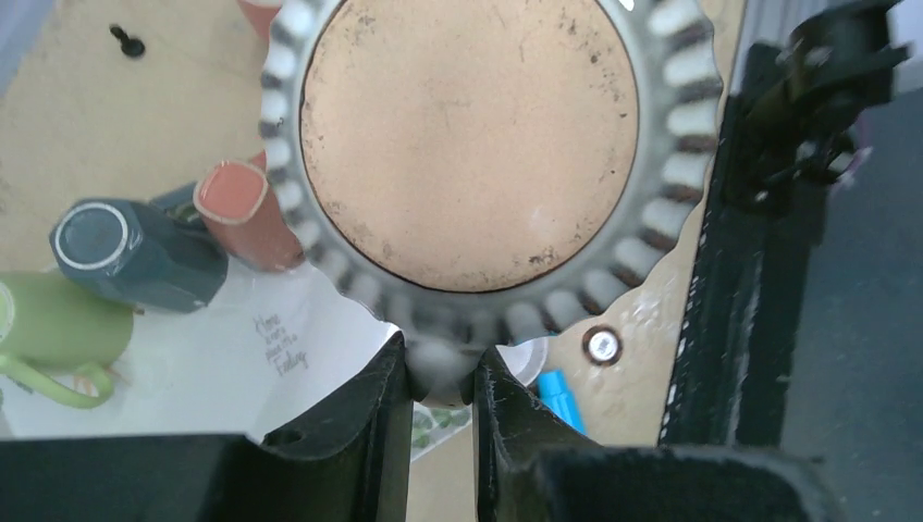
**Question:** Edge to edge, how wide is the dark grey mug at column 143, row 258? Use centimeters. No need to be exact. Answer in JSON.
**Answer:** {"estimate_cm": 7}

